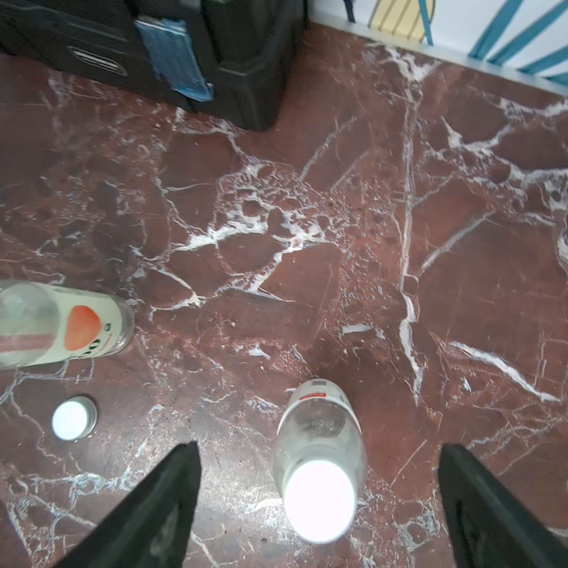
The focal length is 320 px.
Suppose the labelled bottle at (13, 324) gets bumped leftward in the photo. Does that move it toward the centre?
No.
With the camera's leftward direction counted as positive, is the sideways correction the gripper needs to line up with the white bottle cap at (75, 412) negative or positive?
Positive.
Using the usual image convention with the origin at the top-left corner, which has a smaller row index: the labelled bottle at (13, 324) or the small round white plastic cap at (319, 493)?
The labelled bottle.
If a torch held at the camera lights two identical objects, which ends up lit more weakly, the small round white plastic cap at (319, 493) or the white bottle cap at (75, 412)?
The white bottle cap.
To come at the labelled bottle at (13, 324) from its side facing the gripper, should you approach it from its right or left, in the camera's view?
Right.
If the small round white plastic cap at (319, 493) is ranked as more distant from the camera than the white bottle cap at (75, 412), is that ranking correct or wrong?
Wrong.
